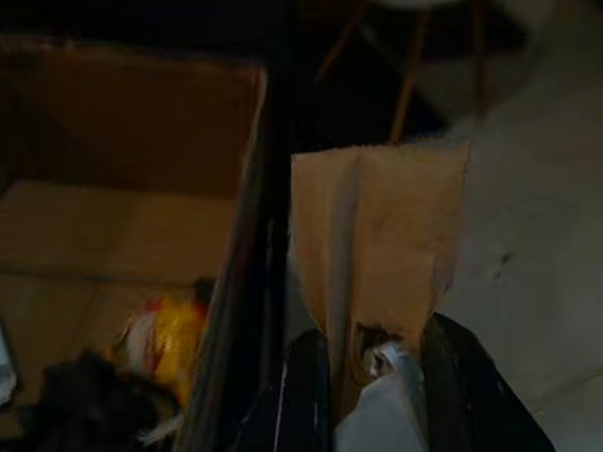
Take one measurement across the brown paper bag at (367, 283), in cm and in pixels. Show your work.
Actual size ≈ 3.0 cm
Edge pixels: (302, 283), (450, 283)
Size in pixels = 450 - 302 = 148 px
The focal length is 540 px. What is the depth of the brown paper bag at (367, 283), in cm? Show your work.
Distance from the camera = focal length · actual size / size in pixels = 540 · 3.0 / 148 = 10.9 cm
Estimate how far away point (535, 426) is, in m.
0.08
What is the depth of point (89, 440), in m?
0.36
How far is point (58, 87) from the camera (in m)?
0.51
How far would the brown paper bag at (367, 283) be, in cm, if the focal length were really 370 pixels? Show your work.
Distance from the camera = focal length · actual size / size in pixels = 370 · 3.0 / 148 = 7.5 cm
